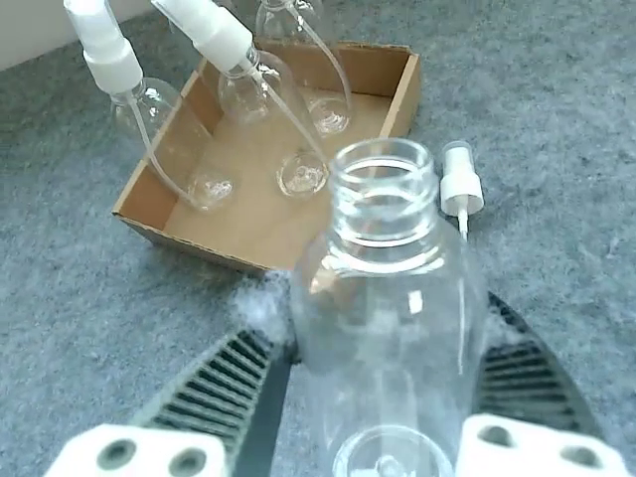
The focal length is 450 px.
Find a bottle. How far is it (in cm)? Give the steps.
Pixel: (144, 101)
Opposite edges: (115, 124), (167, 83)
Size in pixels = √((167 - 115)² + (124 - 83)²) = 66 px
Physical size ≈ 3.5 cm
Distance from the camera = focal length · physical size / size in pixels = 450 · 3.5 / 66 = 23.9 cm
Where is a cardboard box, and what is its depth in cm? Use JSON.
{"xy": [261, 231], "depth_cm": 29.1}
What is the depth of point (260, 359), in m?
0.10
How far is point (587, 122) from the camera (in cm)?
26.3
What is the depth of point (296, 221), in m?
0.29
